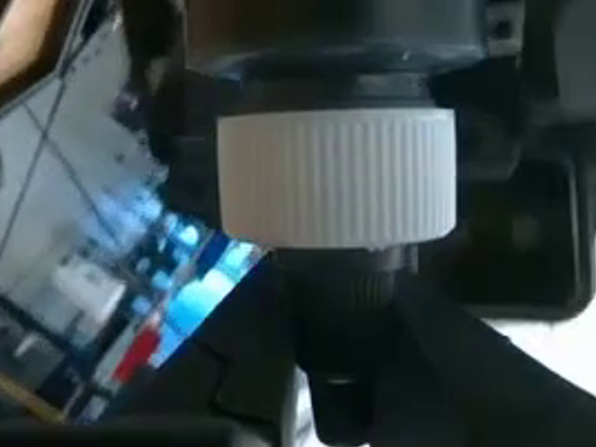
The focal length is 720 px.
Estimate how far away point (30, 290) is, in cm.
401.3
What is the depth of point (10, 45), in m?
0.560
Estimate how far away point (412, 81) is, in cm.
8.8
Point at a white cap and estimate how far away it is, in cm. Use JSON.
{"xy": [336, 174], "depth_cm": 8.4}
